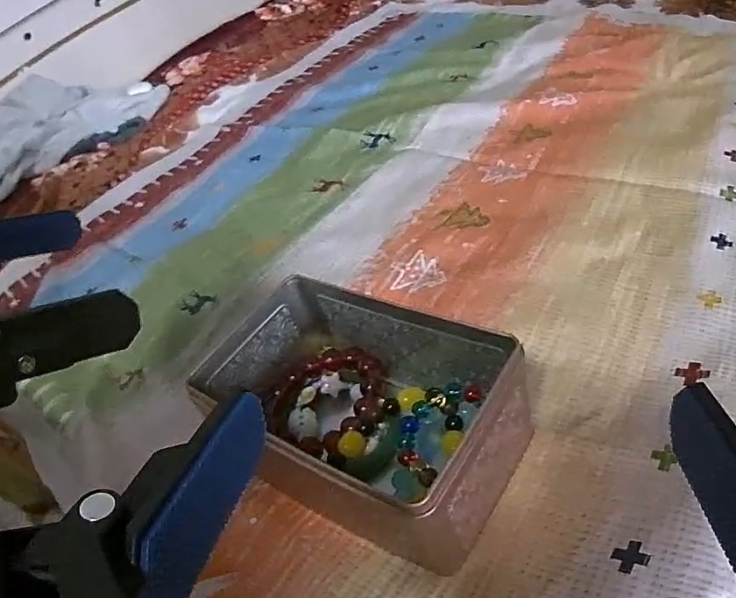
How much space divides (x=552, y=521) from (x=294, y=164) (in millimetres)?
415

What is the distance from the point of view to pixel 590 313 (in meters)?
0.302

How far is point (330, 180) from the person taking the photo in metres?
0.484

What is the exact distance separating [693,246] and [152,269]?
43.1 cm

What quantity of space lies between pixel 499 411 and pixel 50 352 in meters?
0.163

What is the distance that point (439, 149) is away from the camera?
1.573ft

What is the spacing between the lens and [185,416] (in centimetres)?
32.2

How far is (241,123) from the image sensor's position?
657 millimetres

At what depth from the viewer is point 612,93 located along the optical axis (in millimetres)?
481

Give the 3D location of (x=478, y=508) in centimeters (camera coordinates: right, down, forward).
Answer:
(4.4, 9.0, 21.6)

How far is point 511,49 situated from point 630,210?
1.174 feet

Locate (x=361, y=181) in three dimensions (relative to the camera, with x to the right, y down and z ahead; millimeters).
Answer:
(-7, -104, 472)

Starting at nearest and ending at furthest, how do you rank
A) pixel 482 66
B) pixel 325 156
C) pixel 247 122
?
pixel 325 156
pixel 482 66
pixel 247 122

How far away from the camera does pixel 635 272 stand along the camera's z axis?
31.3 centimetres

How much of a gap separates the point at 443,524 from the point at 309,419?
0.125 meters

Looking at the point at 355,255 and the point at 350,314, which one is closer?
the point at 350,314

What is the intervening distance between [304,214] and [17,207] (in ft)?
1.576

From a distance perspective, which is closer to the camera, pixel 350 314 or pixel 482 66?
pixel 350 314

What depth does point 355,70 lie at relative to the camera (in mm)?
683

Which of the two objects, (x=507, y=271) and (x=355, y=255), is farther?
(x=355, y=255)

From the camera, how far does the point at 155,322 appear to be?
39.6cm

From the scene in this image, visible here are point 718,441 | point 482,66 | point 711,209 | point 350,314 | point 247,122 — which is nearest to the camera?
point 718,441

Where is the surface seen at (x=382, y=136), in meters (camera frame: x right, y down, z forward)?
(0.012, -0.161, 0.522)
